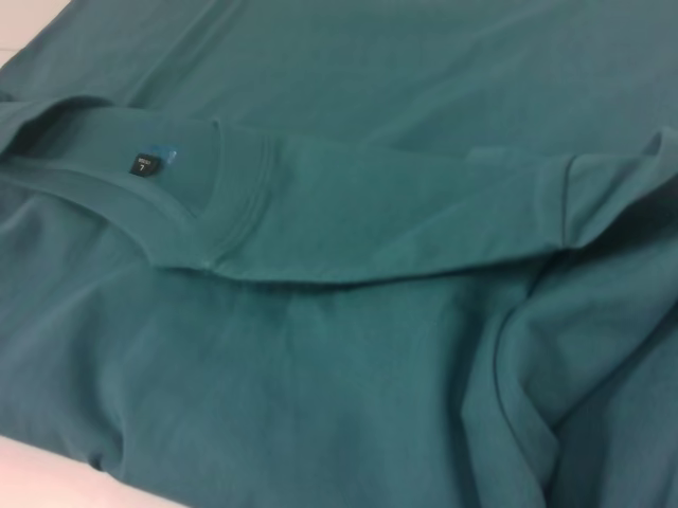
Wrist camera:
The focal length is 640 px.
> So how far away from us is the point at column 300, row 337 in this picture?
Around 26.6 cm.
> Can the camera see the shirt right now?
Yes
> the depth at the label? If it isn't there, say 'skip'.
I'd say 37.4 cm.
> what is distance of the point at column 29, row 177 to the camera
38.9 cm or so.
